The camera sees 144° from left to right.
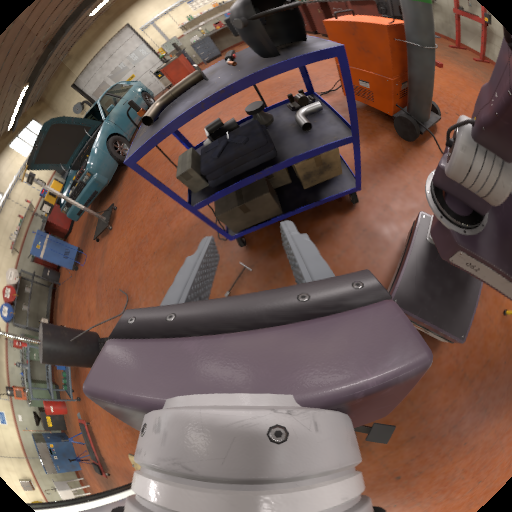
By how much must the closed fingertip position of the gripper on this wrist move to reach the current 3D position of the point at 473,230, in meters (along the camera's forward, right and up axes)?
(0.015, 0.374, 0.029)

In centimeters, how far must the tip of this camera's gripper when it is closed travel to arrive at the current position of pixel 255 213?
86.8

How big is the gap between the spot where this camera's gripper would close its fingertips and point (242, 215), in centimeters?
86.2

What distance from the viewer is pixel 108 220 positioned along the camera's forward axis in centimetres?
226.5

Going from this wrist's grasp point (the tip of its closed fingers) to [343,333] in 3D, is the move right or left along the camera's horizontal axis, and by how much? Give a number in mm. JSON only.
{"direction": "right", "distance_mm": 31}

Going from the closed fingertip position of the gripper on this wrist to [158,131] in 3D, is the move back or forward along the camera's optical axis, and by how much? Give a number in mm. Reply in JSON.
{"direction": "forward", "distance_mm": 310}

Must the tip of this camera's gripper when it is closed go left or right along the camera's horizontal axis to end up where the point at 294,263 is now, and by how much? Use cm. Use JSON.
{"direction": "right", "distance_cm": 3.0}

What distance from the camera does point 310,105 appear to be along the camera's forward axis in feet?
2.427

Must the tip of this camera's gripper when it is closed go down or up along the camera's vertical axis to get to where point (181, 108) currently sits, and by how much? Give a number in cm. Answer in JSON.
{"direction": "up", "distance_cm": 44.9}

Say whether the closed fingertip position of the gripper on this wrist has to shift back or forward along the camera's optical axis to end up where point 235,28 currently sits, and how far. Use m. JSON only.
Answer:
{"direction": "forward", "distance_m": 0.143}

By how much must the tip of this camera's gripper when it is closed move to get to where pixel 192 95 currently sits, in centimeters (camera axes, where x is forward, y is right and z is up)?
(32.4, -20.5, 52.2)

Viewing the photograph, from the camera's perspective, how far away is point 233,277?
1222 millimetres

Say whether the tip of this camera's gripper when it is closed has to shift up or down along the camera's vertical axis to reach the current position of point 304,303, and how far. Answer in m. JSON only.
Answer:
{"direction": "down", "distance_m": 0.030}

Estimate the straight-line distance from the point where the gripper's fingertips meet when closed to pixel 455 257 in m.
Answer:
0.368

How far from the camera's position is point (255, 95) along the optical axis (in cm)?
192.9

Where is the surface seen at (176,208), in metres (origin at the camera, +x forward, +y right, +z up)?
(1.718, -0.721, 0.431)

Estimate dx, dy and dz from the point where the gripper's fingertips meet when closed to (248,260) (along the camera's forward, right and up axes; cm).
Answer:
(103.1, -3.8, -4.1)

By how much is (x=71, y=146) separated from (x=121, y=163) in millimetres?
1401

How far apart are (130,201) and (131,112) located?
2.767 m

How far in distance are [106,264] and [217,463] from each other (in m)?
2.796
